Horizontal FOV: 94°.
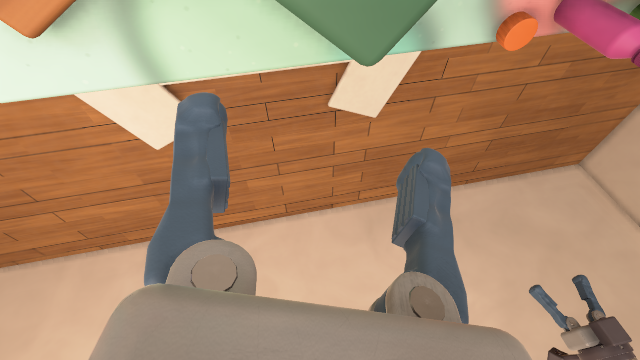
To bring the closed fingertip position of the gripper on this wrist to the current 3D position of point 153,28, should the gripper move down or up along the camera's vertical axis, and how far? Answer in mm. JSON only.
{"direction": "up", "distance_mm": 142}

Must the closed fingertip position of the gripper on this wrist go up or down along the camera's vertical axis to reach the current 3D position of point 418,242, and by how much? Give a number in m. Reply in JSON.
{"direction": "down", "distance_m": 0.035}

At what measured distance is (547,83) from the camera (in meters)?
1.544

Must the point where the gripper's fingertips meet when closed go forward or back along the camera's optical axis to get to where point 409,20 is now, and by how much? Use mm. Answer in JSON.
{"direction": "forward", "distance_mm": 153}

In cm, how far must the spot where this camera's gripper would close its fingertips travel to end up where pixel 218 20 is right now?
27.0

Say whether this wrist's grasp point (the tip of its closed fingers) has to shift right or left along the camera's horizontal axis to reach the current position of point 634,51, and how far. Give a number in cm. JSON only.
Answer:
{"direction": "right", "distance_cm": 33.5}

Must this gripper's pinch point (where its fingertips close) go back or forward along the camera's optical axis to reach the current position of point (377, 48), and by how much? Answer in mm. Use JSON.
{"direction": "forward", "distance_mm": 168}

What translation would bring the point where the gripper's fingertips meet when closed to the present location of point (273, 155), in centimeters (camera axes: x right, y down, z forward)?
(-24.2, -11.2, 143.1)

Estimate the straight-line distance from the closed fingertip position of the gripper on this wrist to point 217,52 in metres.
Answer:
0.282

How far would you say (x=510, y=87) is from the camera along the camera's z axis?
1.513m

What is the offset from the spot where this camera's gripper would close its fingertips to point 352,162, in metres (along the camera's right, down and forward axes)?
(0.188, -0.086, 1.607)

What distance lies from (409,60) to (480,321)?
4.628ft

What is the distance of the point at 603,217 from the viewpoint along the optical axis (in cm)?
200.2

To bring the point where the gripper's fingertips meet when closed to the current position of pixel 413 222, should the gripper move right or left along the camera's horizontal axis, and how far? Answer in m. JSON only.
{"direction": "right", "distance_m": 0.030}

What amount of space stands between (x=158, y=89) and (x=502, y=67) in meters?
1.501

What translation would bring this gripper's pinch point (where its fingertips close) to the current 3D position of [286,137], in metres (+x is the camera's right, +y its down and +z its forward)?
(-0.165, -0.195, 1.351)

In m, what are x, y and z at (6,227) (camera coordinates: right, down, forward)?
(-1.653, 0.250, 1.574)

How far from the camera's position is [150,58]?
1.091 feet

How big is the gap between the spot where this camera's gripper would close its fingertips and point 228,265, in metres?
0.069

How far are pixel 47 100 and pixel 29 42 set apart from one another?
1.078m
